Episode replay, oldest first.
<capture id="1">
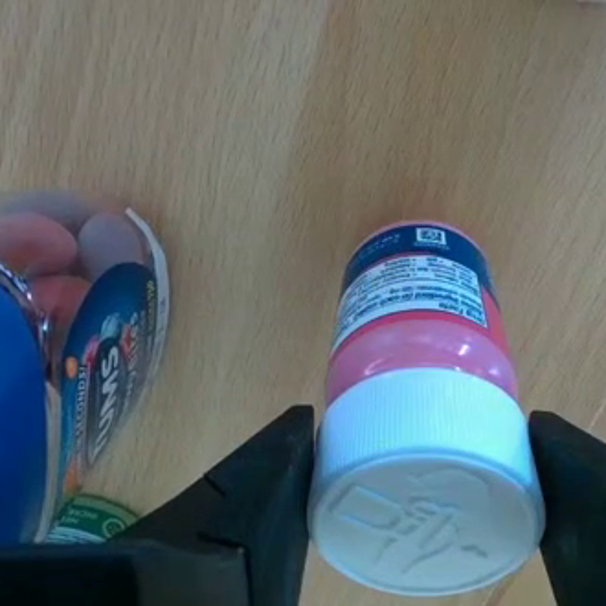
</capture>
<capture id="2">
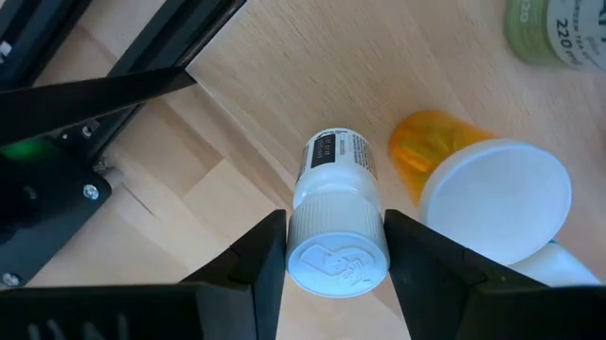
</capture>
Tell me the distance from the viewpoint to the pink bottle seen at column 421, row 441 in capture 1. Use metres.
It's about 0.085m away.
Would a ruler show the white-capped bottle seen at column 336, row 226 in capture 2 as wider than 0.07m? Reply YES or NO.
NO.
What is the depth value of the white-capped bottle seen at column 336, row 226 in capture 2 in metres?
0.092m, roughly.
